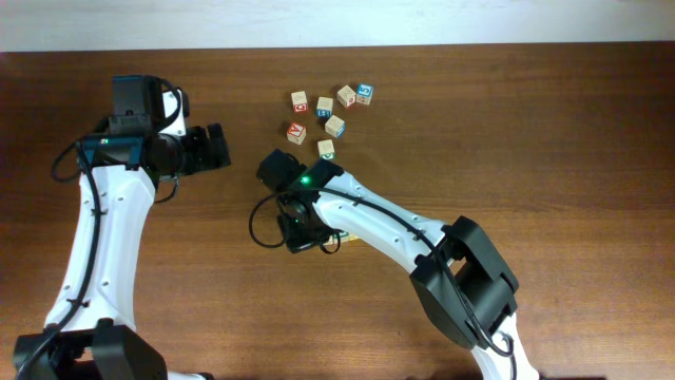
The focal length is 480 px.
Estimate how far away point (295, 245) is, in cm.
78.8
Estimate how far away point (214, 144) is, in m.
0.722
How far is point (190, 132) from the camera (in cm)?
70.3
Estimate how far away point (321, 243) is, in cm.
81.6
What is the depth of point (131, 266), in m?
0.479
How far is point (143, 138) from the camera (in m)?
0.530
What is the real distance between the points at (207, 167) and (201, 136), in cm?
4.5
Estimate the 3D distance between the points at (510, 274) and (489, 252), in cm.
4.2
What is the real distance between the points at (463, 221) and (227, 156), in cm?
37.4
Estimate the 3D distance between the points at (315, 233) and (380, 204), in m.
0.221
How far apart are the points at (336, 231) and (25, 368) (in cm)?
49.0
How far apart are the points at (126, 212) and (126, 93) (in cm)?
17.4
